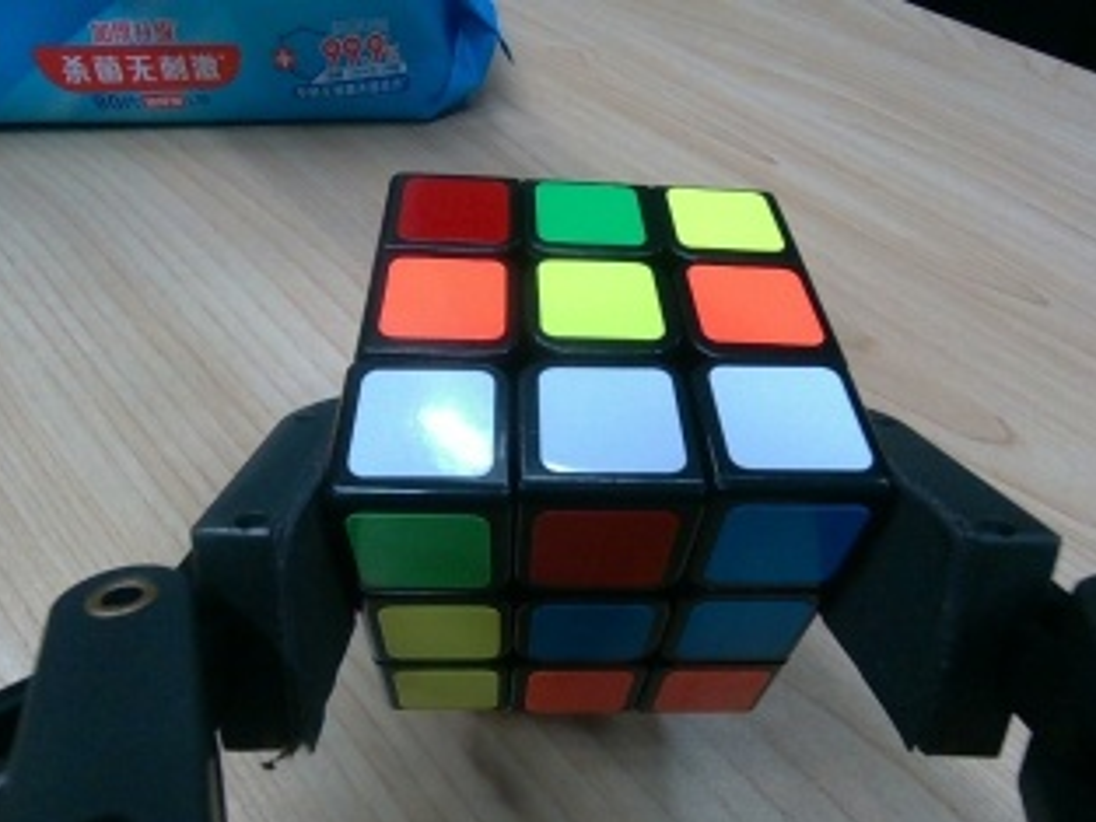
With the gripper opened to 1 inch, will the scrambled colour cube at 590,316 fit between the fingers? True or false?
false

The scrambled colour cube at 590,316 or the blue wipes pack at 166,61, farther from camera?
Probably the blue wipes pack.

